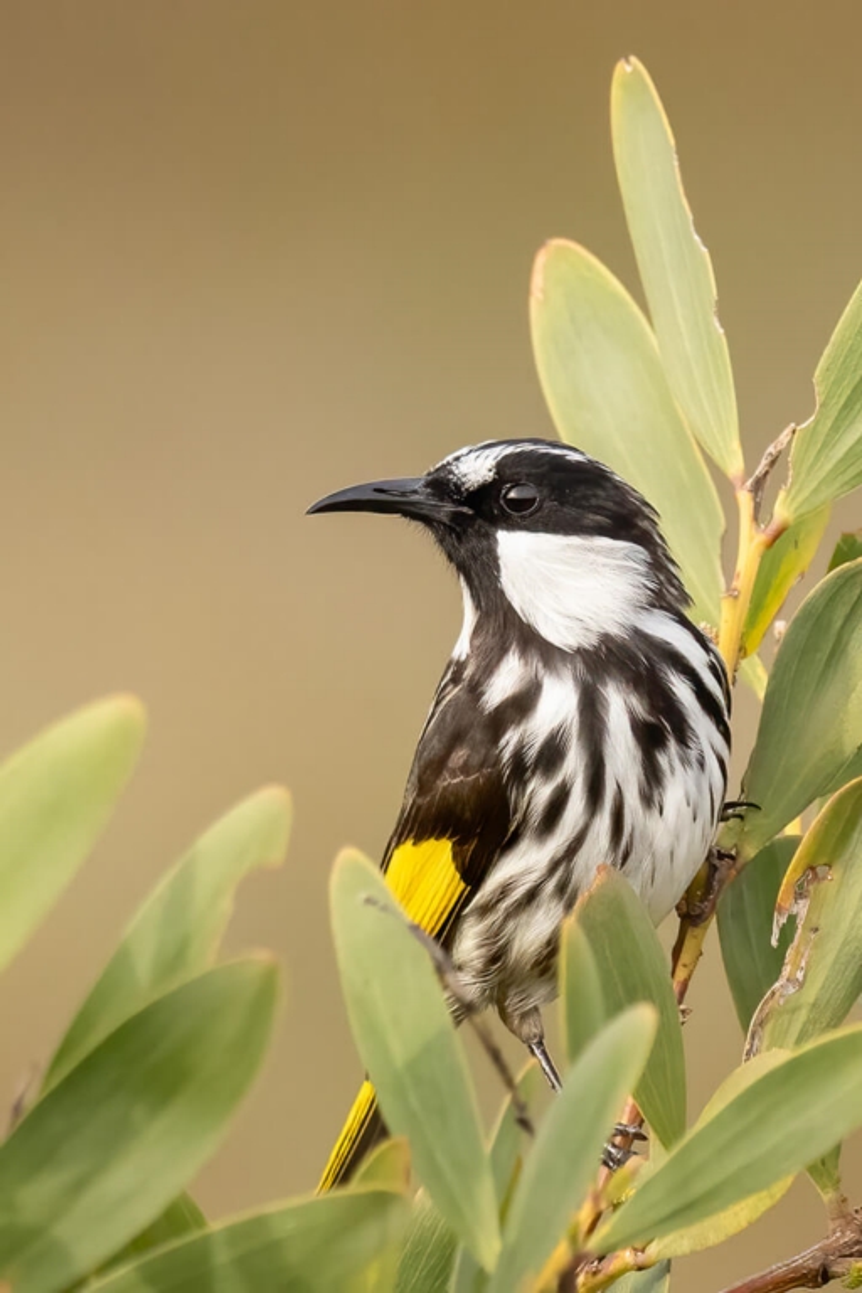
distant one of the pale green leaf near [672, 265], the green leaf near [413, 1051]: The pale green leaf
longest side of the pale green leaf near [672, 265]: 8.5 cm
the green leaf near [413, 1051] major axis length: 6.1 cm
